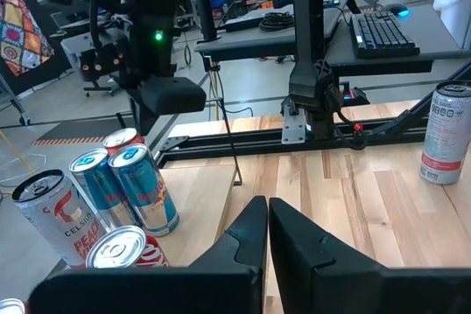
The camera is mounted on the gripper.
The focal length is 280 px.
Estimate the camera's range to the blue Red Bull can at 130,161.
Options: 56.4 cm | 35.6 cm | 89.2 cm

35.6 cm

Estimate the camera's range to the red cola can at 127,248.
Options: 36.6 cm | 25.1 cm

25.1 cm

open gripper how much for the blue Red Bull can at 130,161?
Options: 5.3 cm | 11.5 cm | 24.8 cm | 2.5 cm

5.3 cm

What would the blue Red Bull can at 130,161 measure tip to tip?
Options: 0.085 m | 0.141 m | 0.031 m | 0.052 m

0.141 m

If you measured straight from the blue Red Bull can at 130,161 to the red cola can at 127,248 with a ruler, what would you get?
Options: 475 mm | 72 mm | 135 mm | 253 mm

135 mm

